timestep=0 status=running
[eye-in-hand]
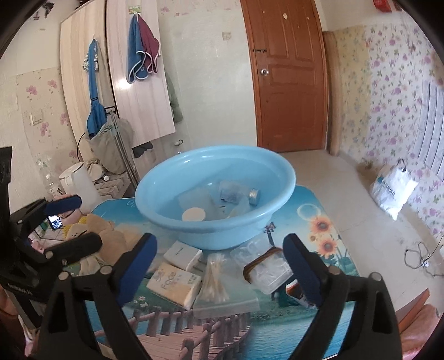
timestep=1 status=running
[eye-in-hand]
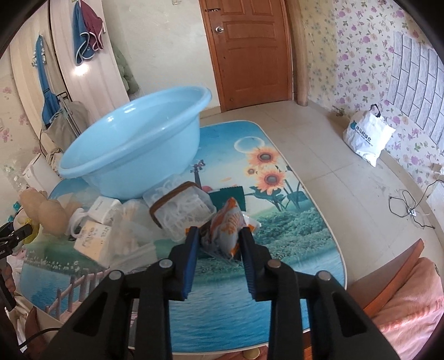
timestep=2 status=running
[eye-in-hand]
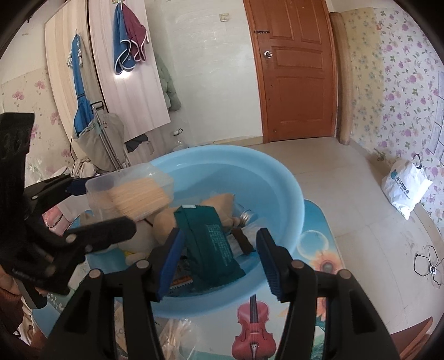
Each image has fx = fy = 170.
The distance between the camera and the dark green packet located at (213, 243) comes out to 5.9 inches.
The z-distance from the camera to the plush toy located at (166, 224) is 6.0 inches.
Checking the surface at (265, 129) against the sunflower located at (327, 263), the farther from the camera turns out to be the surface at (265, 129).
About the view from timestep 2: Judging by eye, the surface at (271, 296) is 6.2 inches from the camera.
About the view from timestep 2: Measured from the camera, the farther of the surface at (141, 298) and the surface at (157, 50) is the surface at (157, 50).
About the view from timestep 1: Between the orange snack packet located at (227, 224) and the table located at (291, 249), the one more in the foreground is the orange snack packet.
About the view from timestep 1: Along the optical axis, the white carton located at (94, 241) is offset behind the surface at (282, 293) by 3.6 inches.
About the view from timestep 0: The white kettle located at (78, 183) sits 17.8 inches from the camera.
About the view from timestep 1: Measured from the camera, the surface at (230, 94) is 60.8 inches away.
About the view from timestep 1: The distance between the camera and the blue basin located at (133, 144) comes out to 5.0 inches.
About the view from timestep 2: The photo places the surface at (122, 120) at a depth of 31.4 inches.
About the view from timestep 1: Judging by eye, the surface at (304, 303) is 3.9 inches from the camera.
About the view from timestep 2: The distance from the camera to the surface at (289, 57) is 43.3 inches.
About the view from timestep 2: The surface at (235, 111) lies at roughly 57.0 inches from the camera.
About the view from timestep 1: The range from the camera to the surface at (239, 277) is 5.1 inches.
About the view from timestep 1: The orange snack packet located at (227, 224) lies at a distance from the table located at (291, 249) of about 2.9 inches.
